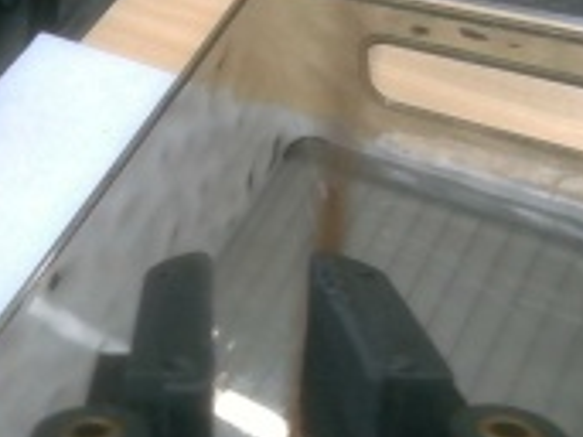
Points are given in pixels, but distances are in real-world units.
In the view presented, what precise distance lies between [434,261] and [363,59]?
71 millimetres

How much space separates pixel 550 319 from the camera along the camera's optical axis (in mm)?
239

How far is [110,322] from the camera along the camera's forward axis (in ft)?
0.750

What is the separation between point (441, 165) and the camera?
27.5cm

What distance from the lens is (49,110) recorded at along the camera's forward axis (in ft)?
1.094

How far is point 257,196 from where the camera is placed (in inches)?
11.19

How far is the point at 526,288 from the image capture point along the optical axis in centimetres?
24.6

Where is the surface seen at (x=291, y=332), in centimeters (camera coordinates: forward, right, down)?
(25.0, -0.1, 3.9)

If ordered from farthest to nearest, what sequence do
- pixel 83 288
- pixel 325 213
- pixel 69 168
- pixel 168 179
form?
pixel 69 168 > pixel 325 213 > pixel 168 179 > pixel 83 288

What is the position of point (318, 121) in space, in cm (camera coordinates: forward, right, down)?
(28.9, 0.9, -3.7)

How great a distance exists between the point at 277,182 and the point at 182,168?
59mm

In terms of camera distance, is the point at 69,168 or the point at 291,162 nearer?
the point at 291,162

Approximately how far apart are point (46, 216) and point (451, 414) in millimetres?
257

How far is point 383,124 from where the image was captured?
0.274 meters

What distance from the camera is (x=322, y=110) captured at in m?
0.283

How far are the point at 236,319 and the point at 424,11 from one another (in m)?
0.115

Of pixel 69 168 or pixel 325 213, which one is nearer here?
pixel 325 213

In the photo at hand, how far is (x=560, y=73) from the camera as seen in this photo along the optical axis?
0.705 feet

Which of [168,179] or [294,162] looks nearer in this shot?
[168,179]

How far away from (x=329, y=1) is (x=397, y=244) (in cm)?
8.4

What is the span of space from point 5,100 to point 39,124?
28mm

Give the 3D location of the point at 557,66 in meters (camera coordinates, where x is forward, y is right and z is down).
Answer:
(0.214, 0.071, -0.041)

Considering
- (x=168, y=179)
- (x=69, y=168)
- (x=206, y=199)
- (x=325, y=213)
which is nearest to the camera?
(x=168, y=179)
